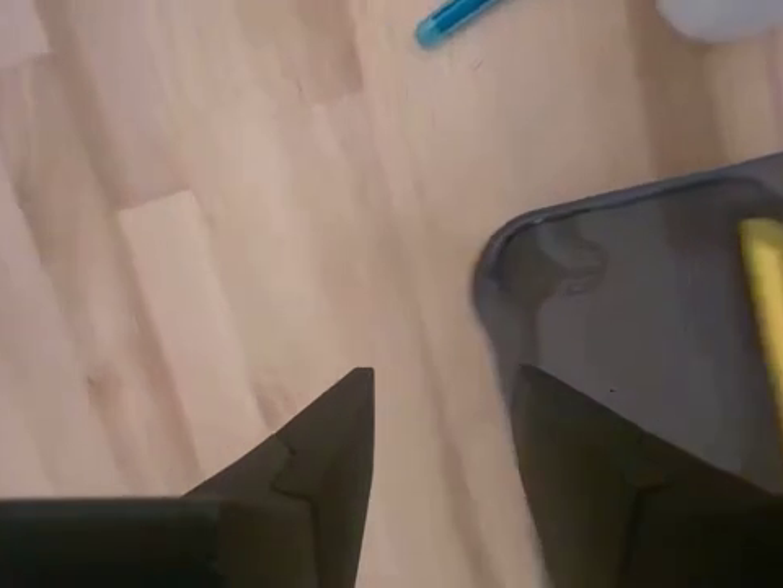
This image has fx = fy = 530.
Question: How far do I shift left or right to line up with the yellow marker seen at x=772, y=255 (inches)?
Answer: My estimate is 5.5 in to the right.

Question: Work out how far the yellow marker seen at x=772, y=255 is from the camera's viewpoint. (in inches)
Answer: It's roughly 8.2 in from the lens.

